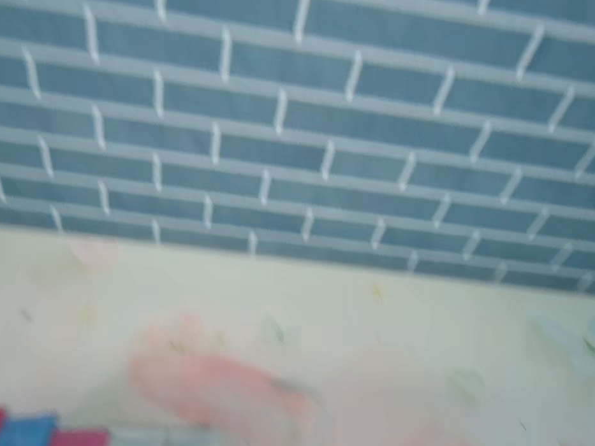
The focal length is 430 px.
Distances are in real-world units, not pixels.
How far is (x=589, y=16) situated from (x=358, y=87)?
20.3cm

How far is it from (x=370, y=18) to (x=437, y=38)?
6.7 centimetres

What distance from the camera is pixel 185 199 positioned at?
51.2cm

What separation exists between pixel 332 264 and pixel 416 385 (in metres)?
0.20

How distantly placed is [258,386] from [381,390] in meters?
0.12

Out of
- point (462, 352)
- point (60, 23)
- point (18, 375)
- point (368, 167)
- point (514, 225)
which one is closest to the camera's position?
point (18, 375)

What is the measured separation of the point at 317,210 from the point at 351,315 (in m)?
0.13

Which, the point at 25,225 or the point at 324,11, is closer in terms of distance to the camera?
the point at 324,11

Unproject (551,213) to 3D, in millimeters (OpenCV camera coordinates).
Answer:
(304, -3, 593)

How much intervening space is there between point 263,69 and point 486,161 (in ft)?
0.89

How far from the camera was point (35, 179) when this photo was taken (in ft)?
1.54

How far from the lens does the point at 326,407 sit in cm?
38.0

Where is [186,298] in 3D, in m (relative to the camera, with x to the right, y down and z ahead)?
(-0.122, 0.078, 0.445)

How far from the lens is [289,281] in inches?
19.97

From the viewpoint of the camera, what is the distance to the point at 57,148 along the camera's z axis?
1.501ft

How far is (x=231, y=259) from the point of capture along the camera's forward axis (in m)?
0.51

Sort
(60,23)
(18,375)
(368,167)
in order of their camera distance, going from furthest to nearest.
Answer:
(368,167) > (60,23) > (18,375)

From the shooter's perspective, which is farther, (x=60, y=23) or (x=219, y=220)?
(x=219, y=220)

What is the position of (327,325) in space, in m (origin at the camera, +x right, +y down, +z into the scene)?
(0.030, 0.107, 0.465)

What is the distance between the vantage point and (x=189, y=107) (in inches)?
18.11

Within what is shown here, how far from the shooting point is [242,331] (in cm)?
42.7

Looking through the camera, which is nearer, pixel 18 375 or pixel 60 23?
pixel 18 375

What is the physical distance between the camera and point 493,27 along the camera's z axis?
462 millimetres
